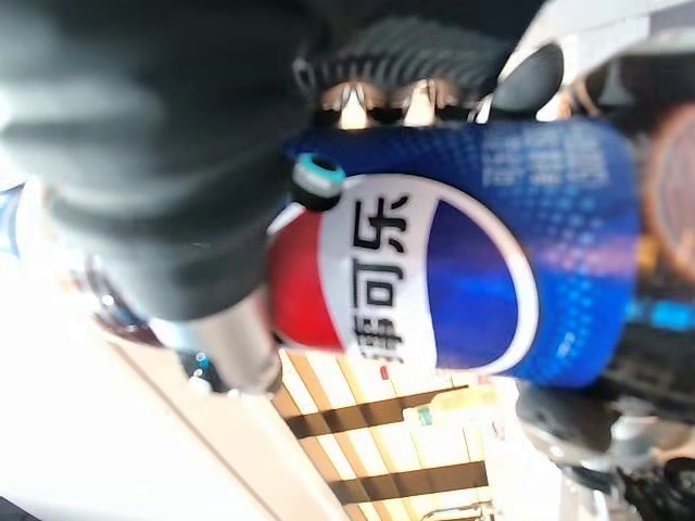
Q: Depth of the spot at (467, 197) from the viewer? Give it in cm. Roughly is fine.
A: 8 centimeters
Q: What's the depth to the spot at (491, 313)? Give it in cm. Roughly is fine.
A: 8 centimeters
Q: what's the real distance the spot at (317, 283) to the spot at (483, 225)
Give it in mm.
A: 43 millimeters
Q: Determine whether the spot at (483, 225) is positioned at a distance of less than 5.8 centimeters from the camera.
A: No
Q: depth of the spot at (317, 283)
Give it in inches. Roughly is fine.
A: 4 inches
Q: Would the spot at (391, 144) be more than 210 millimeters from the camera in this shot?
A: No
